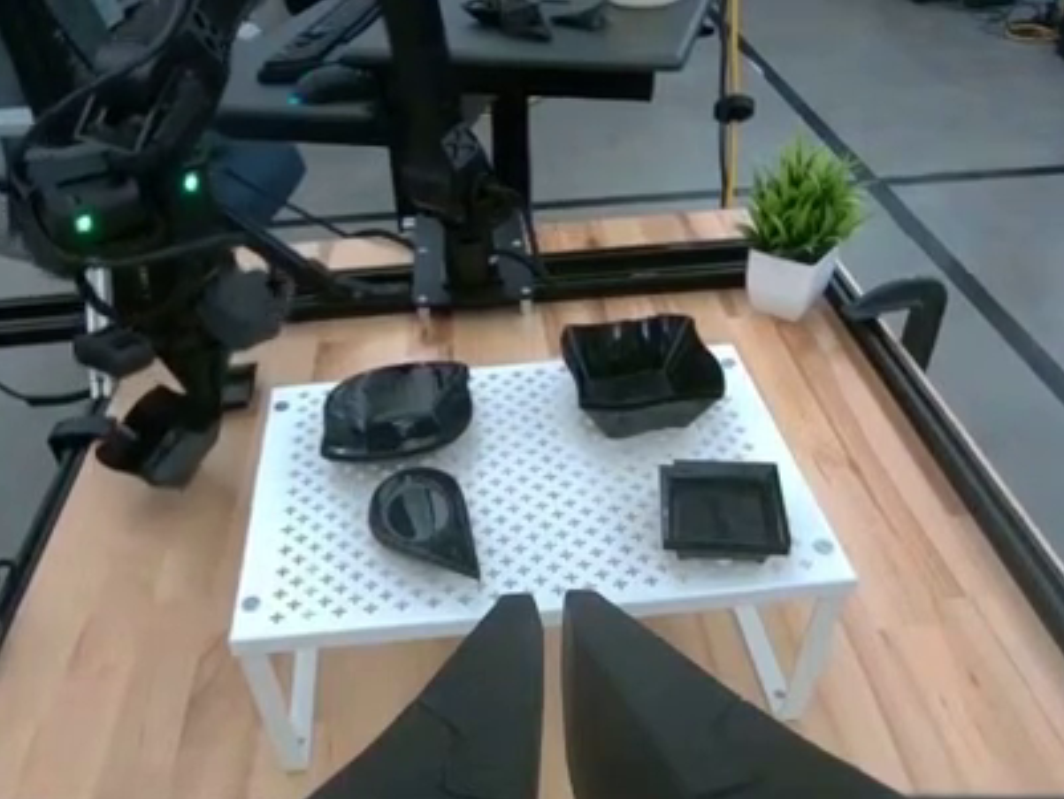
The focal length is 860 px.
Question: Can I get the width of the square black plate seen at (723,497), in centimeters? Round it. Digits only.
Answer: 6

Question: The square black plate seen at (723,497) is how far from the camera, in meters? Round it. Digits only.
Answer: 0.46

